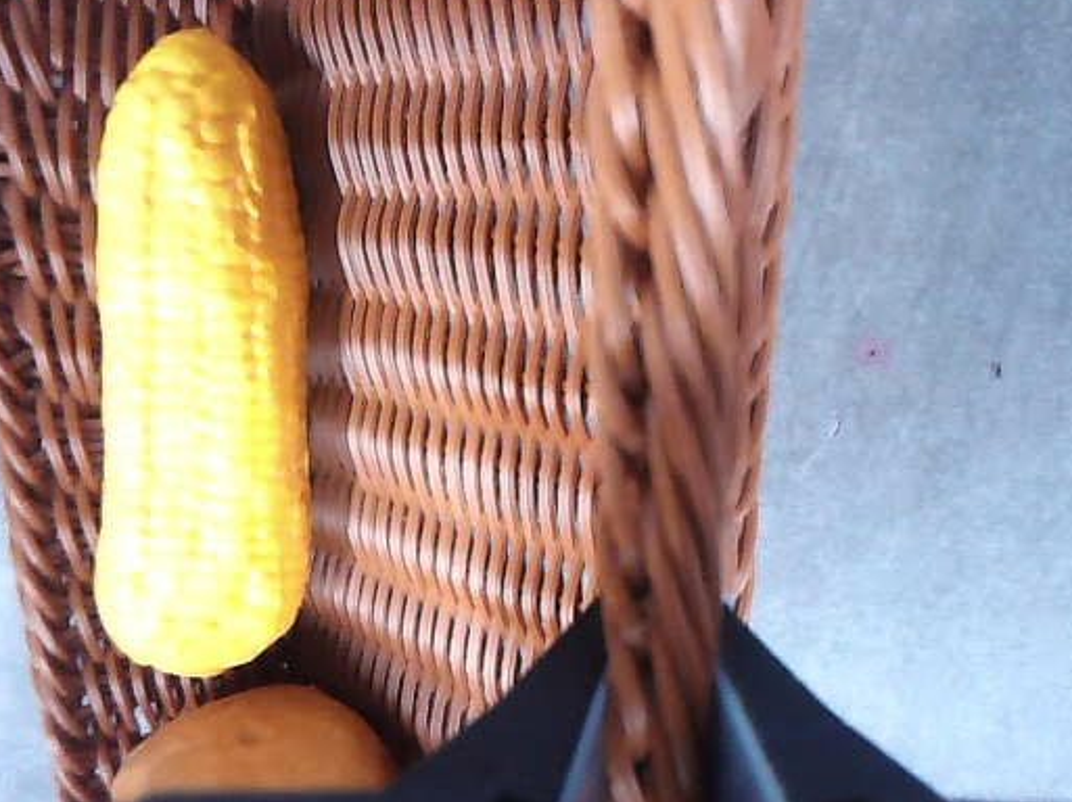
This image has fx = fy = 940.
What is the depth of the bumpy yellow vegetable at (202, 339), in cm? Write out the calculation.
Real span ≈ 13.9 cm
Edge pixels: (201, 673), (204, 30)
Span in the image = sqrt((204 - 201)^2 + (673 - 30)^2) = 643 px
Depth = focal length * real span / span in the image = 940 * 13.9 / 643 = 20.3 cm
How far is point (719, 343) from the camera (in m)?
0.100
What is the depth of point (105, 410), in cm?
20.3
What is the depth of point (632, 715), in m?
0.099
